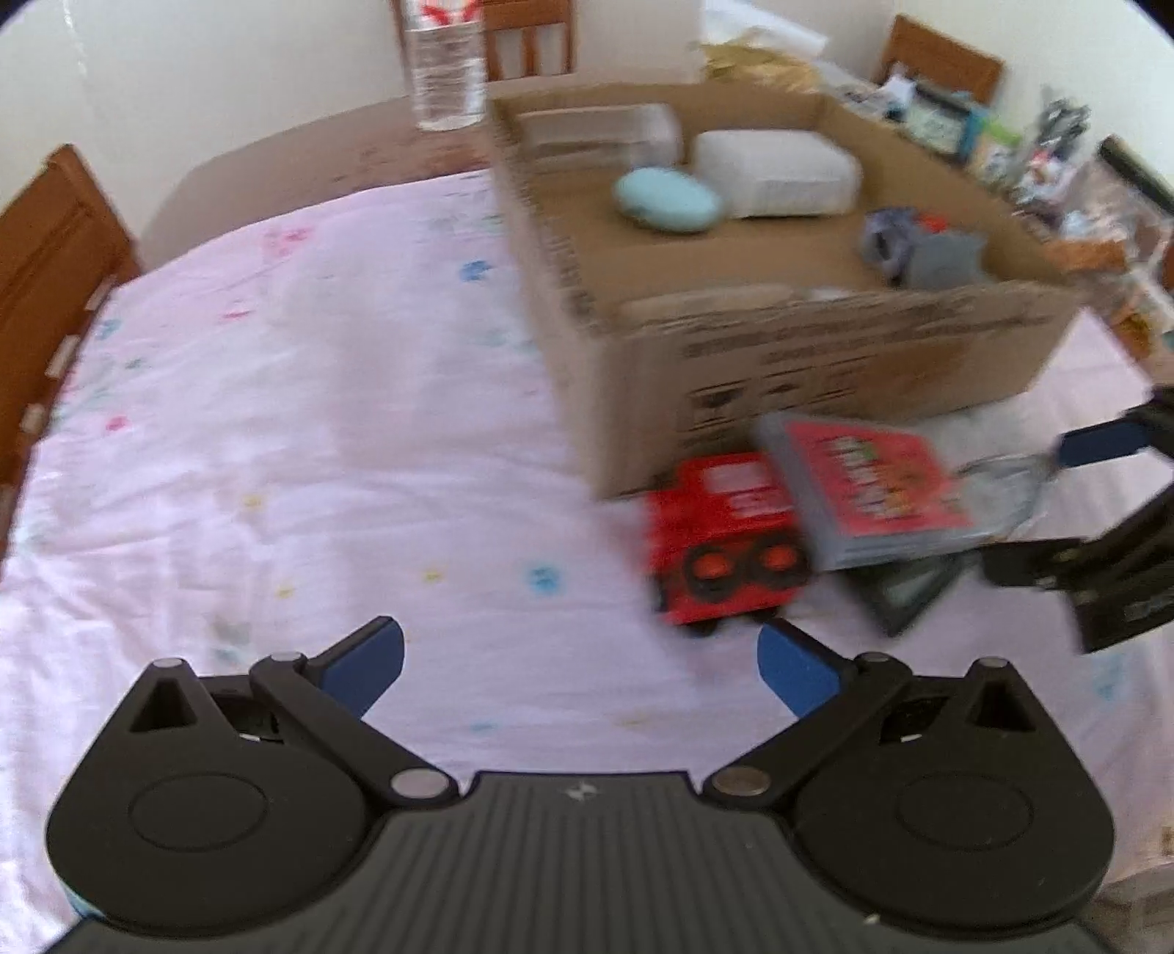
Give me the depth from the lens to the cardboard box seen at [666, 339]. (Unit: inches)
5.1
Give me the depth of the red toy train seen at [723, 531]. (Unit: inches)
5.9
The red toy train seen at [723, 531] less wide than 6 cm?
yes
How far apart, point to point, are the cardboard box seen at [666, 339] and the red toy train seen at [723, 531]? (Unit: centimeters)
5.6
